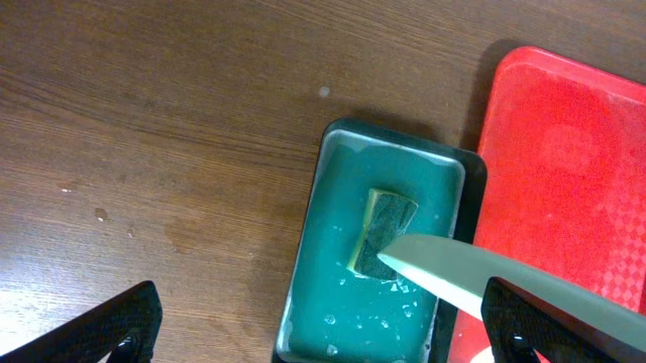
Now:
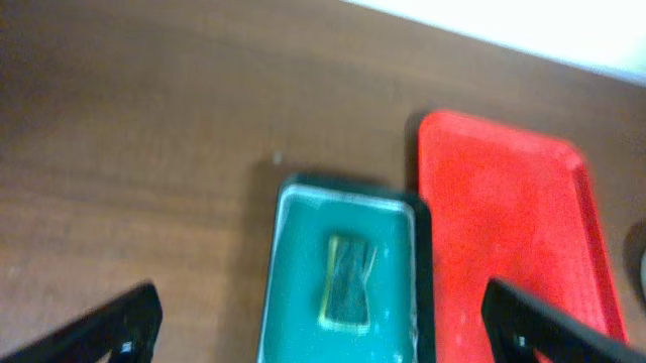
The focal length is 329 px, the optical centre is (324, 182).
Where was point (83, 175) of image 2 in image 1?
[119, 97]
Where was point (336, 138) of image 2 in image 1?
[395, 71]
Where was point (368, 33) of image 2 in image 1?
out of view
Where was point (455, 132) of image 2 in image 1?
[541, 74]
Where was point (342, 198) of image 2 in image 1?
[389, 147]
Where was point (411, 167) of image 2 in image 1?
[476, 115]
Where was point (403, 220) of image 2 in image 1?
[452, 178]
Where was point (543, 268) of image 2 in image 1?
[595, 244]
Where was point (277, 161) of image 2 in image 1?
[323, 94]
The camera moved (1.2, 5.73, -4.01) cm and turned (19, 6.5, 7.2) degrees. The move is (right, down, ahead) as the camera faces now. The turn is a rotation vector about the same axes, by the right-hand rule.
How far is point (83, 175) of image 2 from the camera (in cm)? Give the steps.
Match in image 1: (119, 97)
Lens distortion: small
Without the rotation = (119, 97) rotated by (-19, -6.5, -7.2) degrees = (64, 236)
Disparity in y = 236 - 175 = 61 px
Pixels from centre = 236 - 182 = 54 px
Depth = (focal length * move down - pixels from centre * move ahead) / disparity = (329 * 5.73 - 54 * (-4.01)) / 61 = (1885.17 - (-216.54)) / 61 = 2101.71 / 61 = 34.5 cm
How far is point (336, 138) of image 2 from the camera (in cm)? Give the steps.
Match in image 1: (395, 71)
Lens distortion: small
Without the rotation = (395, 71) rotated by (-19, -6.5, -7.2) degrees = (347, 180)
Disparity in y = 180 - 138 = 42 px
Pixels from centre = 180 - 182 = -2 px
Depth = (focal length * move down - pixels from centre * move ahead) / disparity = (329 * 5.73 - (-2) * (-4.01)) / 42 = (1885.17 - 8.02) / 42 = 1877.15 / 42 = 44.7 cm
